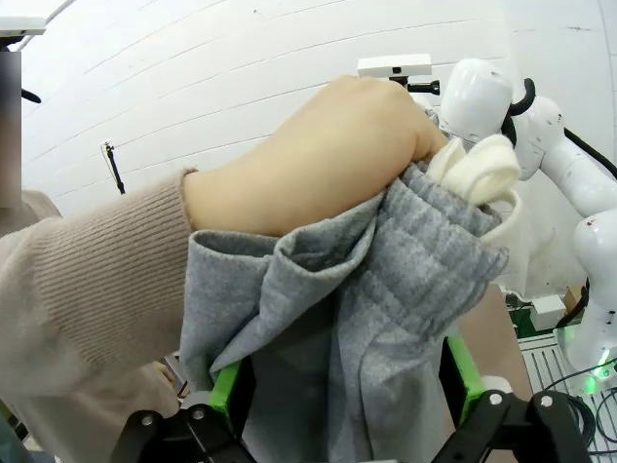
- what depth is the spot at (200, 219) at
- Maybe 0.14 metres.
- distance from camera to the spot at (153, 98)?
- It's roughly 1.79 metres from the lens.
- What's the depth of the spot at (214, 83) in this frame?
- 1.70 metres or so.
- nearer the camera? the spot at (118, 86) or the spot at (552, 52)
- The spot at (552, 52), by the look of it.
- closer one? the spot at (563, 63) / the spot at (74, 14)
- The spot at (563, 63), it seems.
